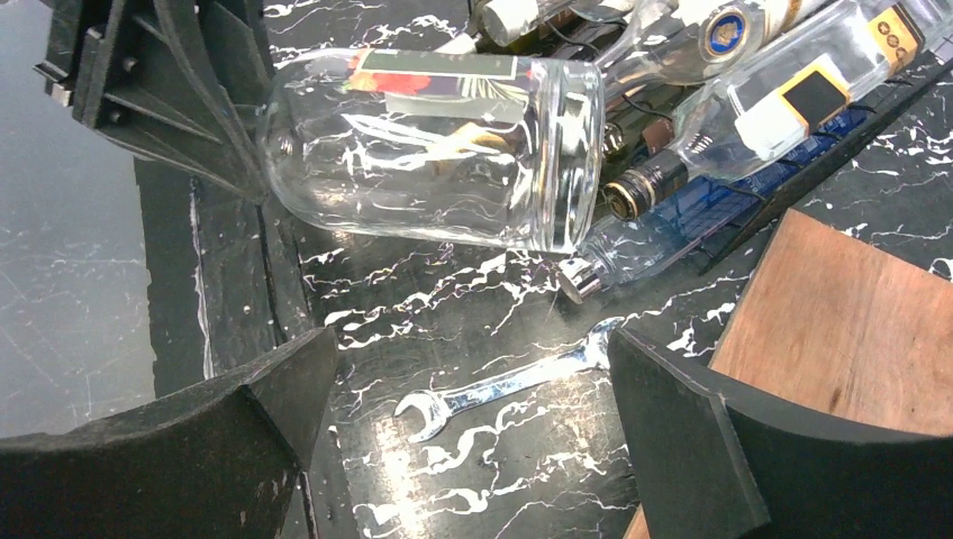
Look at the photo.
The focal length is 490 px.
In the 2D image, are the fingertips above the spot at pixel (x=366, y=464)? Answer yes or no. Yes.
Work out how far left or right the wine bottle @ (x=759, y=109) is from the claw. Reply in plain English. 182 millimeters right, approximately.
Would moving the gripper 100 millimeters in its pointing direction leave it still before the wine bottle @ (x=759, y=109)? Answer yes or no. Yes
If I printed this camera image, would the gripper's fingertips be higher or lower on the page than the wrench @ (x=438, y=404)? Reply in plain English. The gripper's fingertips are higher in the camera image.
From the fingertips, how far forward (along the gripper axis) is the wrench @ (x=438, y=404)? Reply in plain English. I'd say 105 millimeters.
